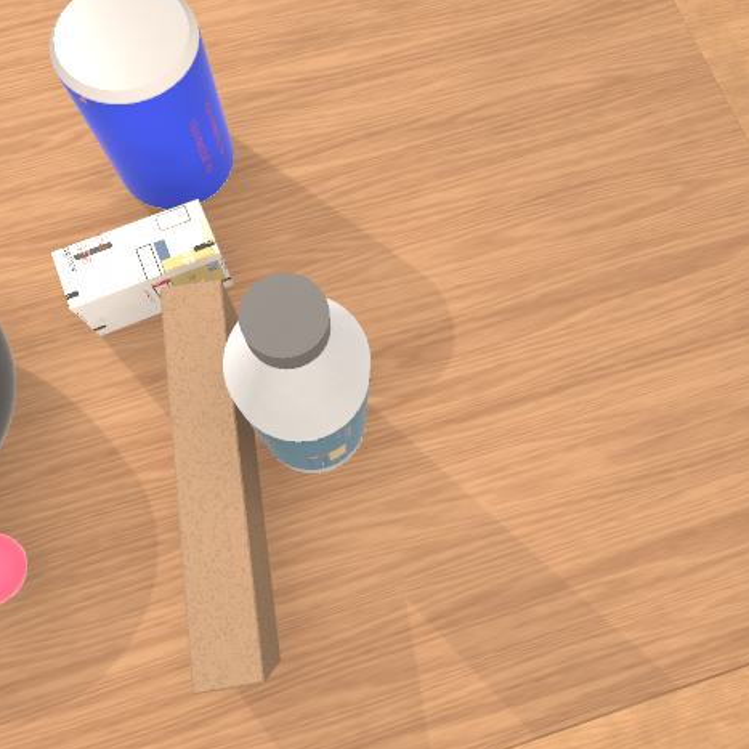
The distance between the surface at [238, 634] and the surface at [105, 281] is 19.6 centimetres.
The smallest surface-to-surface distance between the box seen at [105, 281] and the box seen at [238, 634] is 1.9 centimetres.
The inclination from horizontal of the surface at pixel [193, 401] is 0°.
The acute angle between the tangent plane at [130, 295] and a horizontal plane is 89°.
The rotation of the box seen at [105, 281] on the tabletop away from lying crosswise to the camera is 23°.
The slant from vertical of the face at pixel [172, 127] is 0°.
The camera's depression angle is 74°.
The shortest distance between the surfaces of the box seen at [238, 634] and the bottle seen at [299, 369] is 0.5 centimetres.
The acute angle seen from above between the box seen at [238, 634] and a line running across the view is 81°.
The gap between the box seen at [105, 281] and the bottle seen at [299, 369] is 6.9 centimetres.
